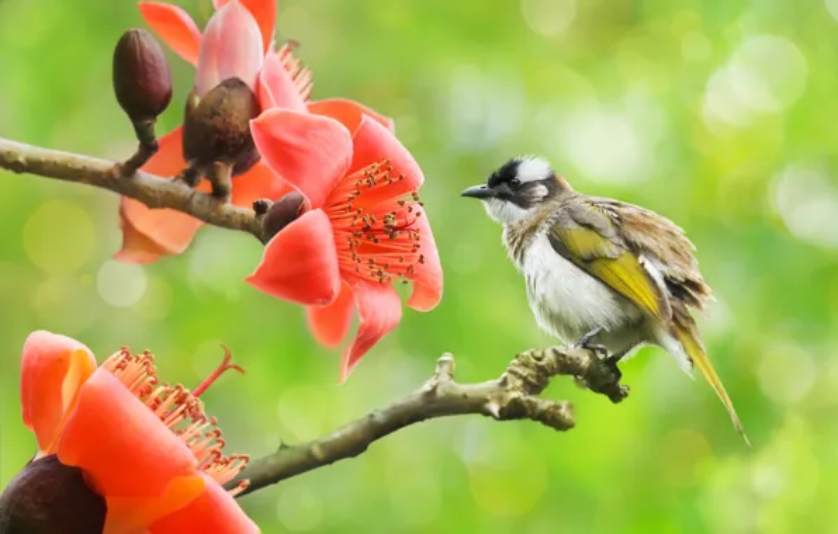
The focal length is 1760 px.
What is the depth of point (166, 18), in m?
0.91
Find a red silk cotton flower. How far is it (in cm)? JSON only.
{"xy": [346, 228], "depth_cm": 87.4}
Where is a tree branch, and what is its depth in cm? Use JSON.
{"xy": [450, 404], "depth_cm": 70.0}
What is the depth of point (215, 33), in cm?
87.2
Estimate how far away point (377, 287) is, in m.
0.87
